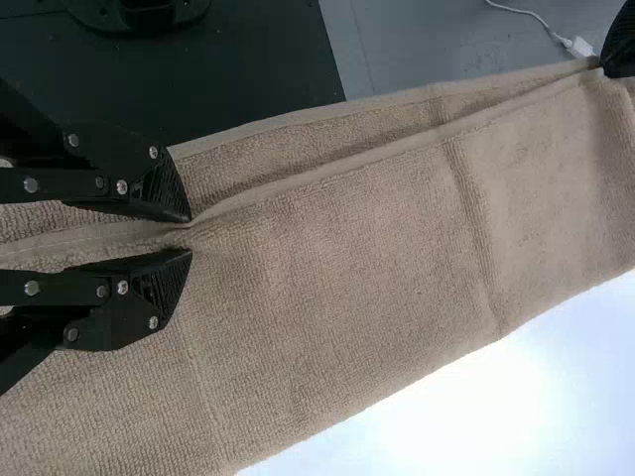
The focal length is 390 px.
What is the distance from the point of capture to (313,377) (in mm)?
220

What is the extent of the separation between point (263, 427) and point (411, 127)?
19.6cm

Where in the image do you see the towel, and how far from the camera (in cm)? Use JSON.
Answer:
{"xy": [337, 249], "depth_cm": 22.4}

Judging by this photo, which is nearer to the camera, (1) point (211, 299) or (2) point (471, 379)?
(1) point (211, 299)

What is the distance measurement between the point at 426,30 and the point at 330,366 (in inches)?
47.85

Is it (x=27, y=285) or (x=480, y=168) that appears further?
(x=480, y=168)

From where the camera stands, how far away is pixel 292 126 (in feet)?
0.71

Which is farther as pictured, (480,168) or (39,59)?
(39,59)

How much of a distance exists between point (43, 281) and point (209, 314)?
0.318ft

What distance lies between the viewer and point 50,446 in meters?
0.18

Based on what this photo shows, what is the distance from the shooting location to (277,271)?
212 millimetres

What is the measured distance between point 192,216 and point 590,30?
5.694ft

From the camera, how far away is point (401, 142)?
0.782 ft

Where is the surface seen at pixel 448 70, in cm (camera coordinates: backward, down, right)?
(-121.0, -51.5, 39.5)

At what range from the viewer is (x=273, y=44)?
0.68 meters

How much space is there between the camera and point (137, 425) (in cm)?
19.2

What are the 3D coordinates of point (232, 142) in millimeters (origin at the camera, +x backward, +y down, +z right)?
(-206, -49, -47)

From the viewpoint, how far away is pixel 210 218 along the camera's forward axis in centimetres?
20.1
